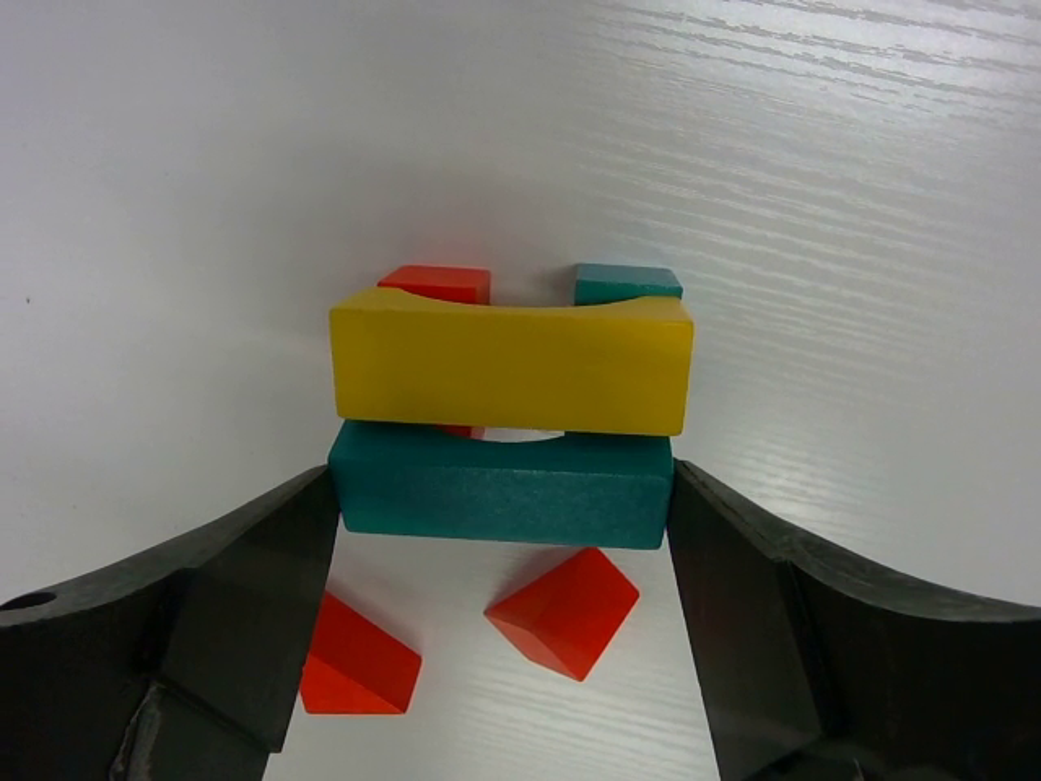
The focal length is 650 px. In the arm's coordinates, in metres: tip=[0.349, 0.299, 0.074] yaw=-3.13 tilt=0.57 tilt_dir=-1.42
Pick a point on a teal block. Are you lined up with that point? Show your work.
Teal block: at (573, 488)
Going straight down, the gripper lands at: (501, 478)
Error right in the image ≈ 0.017 m
Error up in the image ≈ 0.001 m
Image right, in the arm's axes = (cos(yaw), sin(yaw)) = (cos(-3.13), sin(-3.13)) = (-1.000, -0.012)
Image up, in the arm's axes = (-sin(yaw), cos(yaw)) = (0.012, -1.000)
Move = error right * image right + error up * image up = 0.017 * (-1.000, -0.012) + 0.001 * (0.012, -1.000) = (-0.017, -0.001) m
Goal = tip + move = (0.349, 0.299) + (-0.017, -0.001) = (0.332, 0.298) m
Distance to move = sqrt((-0.017)^2 + (-0.001)^2) = 0.017 m
Lined up (within 0.02 m)? 0.017 < 0.02, so yes
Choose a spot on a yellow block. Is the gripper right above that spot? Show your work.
Yellow block: at (417, 358)
Going straight down, the gripper lands at: (501, 478)
Error right in the image ≈ -0.017 m
Error up in the image ≈ 0.029 m
Image right, in the arm's axes = (cos(yaw), sin(yaw)) = (cos(-3.13), sin(-3.13)) = (-1.000, -0.012)
Image up, in the arm's axes = (-sin(yaw), cos(yaw)) = (0.012, -1.000)
Move = error right * image right + error up * image up = -0.017 * (-1.000, -0.012) + 0.029 * (0.012, -1.000) = (0.017, -0.029) m
Goal = tip + move = (0.349, 0.299) + (0.017, -0.029) = (0.366, 0.270) m
Distance to move = sqrt(0.017^2 + (-0.029)^2) = 0.034 m
Lined up (within 0.02 m)? 0.034 >= 0.02, so no
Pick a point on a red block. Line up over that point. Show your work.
Red block: at (561, 619)
Going straight down, the gripper lands at: (501, 478)
Error right in the image ≈ 0.012 m
Error up in the image ≈ -0.062 m
Image right, in the arm's axes = (cos(yaw), sin(yaw)) = (cos(-3.13), sin(-3.13)) = (-1.000, -0.012)
Image up, in the arm's axes = (-sin(yaw), cos(yaw)) = (0.012, -1.000)
Move = error right * image right + error up * image up = 0.012 * (-1.000, -0.012) + (-0.062) * (0.012, -1.000) = (-0.013, 0.062) m
Goal = tip + move = (0.349, 0.299) + (-0.013, 0.062) = (0.336, 0.361) m
Distance to move = sqrt((-0.013)^2 + 0.062^2) = 0.063 m
Lined up to begin with (within 0.02 m)? 0.063 >= 0.02, so no
